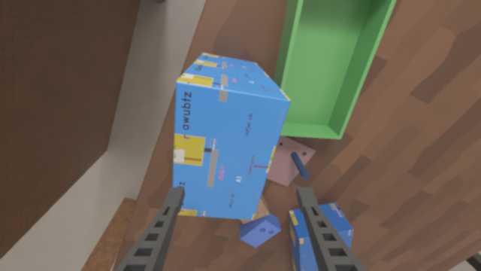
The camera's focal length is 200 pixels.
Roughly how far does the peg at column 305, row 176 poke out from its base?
6.1cm
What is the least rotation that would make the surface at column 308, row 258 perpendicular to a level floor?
90 deg
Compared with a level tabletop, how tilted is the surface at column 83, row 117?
90 deg
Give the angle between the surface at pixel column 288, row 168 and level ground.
0 deg
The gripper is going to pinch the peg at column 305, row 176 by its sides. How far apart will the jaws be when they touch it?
1.2cm
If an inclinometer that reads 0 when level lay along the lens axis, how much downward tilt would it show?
61 deg
